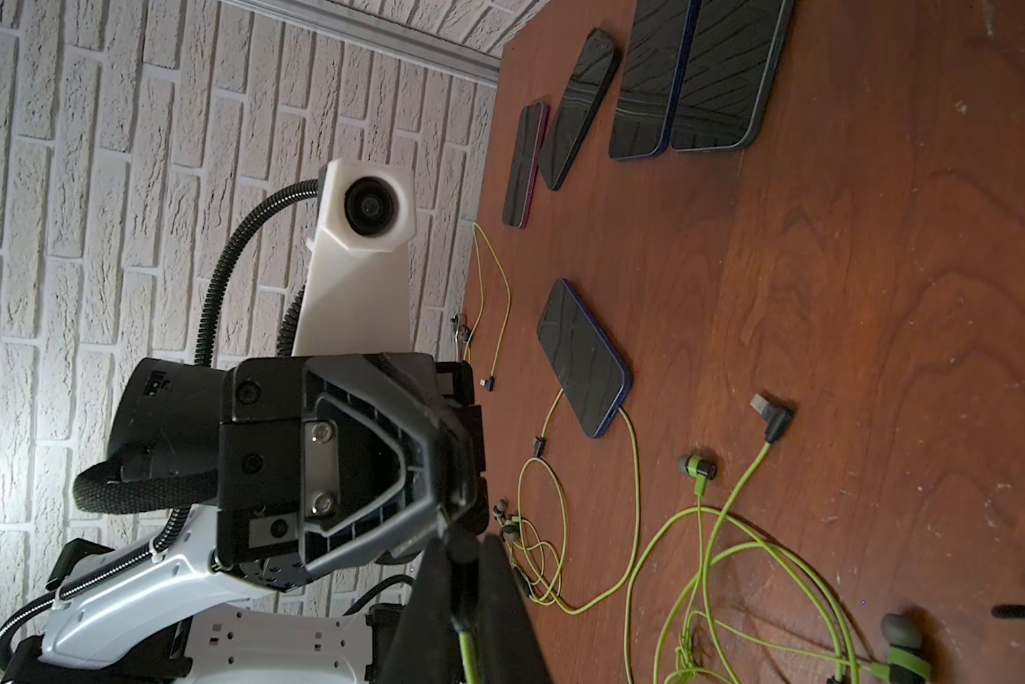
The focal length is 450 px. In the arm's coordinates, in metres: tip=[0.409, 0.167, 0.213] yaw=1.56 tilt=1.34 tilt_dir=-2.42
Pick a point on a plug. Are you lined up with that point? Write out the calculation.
Plug: at (778, 416)
Going straight down, the gripper lands at: (1016, 539)
Offset right in the image ~ -0.072 m
Offset up in the image ~ 0.047 m
Image right, in the arm's axes = (cos(yaw), sin(yaw)) = (cos(1.56), sin(1.56)) = (0.011, 1.000)
Image up, in the arm's axes = (-sin(yaw), cos(yaw)) = (-1.000, 0.011)
Move = offset right * image right + offset up * image up = -0.072 * (0.011, 1.000) + 0.047 * (-1.000, 0.011) = (-0.048, -0.071) m
Goal = tip + move = (0.409, 0.167) + (-0.048, -0.071) = (0.361, 0.096) m
Length of the move = sqrt((-0.048)**2 + (-0.071)**2) = 0.086 m
Lined up (within 0.02 m)? 0.086 >= 0.02, so no
